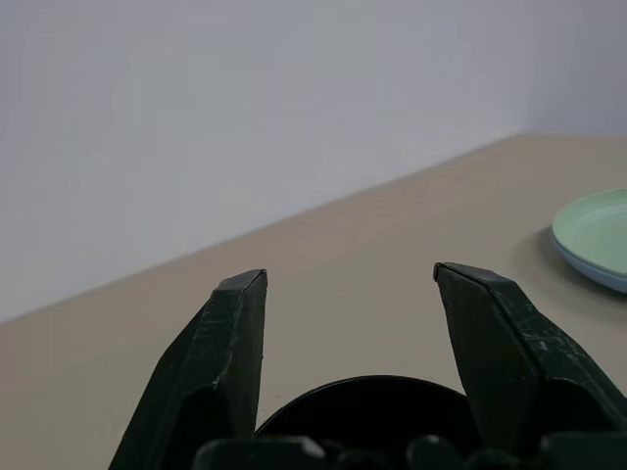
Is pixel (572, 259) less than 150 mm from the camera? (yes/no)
no
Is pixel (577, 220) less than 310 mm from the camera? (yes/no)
no
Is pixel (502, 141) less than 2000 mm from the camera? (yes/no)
yes
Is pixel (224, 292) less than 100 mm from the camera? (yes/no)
yes
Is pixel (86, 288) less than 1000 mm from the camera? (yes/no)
yes
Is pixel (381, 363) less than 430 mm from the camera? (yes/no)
yes
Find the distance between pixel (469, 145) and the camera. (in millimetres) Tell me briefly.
Pixel (469, 145) is at a depth of 772 mm.
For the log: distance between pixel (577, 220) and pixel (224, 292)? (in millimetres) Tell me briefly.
The distance of pixel (577, 220) from pixel (224, 292) is about 446 mm.
